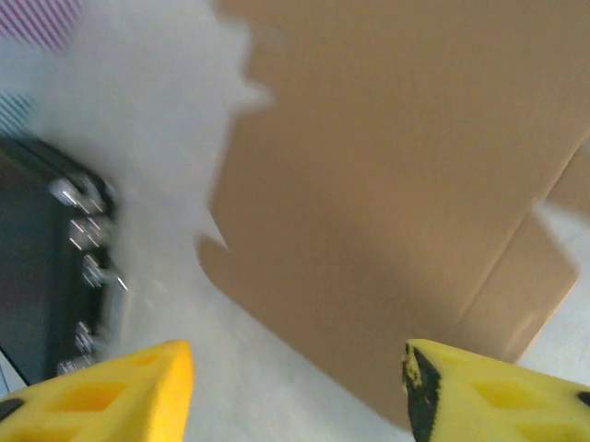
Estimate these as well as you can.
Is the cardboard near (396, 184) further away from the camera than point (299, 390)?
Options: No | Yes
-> No
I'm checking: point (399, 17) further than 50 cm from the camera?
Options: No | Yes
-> No
